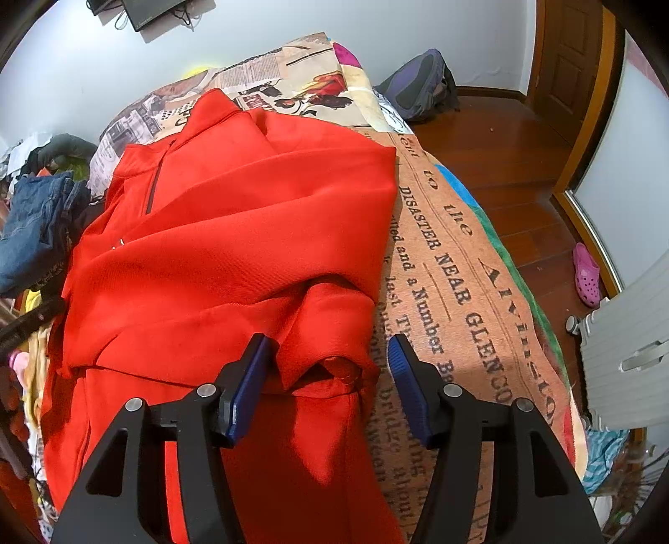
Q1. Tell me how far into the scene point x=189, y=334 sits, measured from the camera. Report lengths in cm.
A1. 11.8 centimeters

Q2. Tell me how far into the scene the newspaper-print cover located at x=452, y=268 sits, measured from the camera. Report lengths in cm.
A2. 14.3 centimeters

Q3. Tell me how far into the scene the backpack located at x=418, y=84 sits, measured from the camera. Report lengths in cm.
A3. 94.0 centimeters

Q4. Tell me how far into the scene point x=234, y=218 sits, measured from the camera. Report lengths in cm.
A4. 13.0 centimeters

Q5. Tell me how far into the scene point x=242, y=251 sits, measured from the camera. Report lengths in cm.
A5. 12.3 centimeters

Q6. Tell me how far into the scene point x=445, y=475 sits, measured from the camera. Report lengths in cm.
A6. 4.1 centimeters

